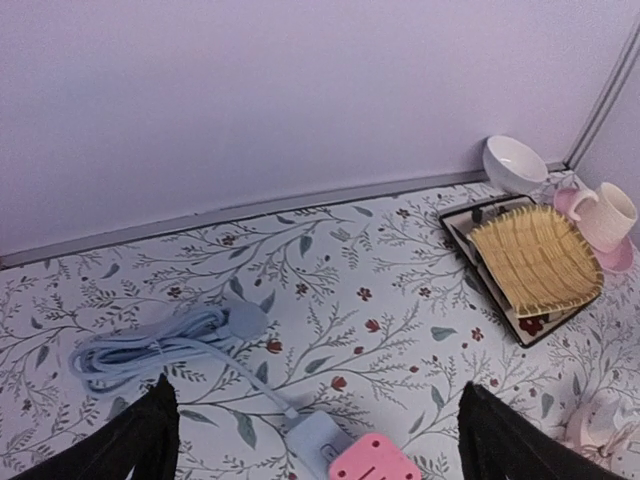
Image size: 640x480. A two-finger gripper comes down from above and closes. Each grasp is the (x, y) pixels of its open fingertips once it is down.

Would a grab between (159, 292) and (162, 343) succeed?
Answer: No

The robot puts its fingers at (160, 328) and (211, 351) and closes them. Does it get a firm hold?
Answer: No

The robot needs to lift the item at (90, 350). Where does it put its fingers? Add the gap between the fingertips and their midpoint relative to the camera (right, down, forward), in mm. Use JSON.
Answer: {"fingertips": [[167, 312], [167, 379]], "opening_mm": 73, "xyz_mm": [-151, 110, 309]}

